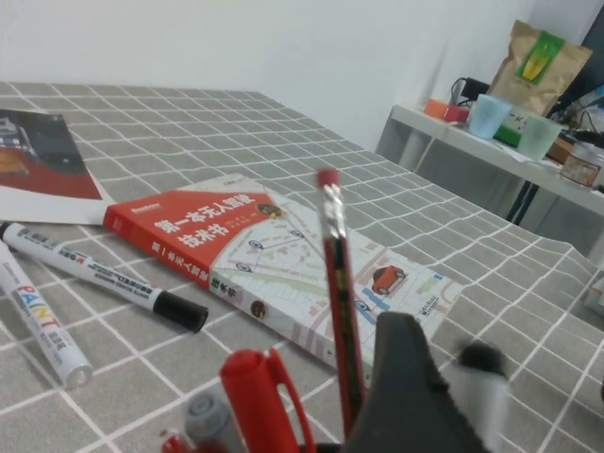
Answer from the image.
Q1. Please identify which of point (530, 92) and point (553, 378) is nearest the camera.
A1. Point (553, 378)

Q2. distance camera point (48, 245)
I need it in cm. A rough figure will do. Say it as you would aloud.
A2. Thirty-six centimetres

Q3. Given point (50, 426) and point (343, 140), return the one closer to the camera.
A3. Point (50, 426)

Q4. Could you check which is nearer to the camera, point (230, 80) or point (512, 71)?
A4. Point (230, 80)

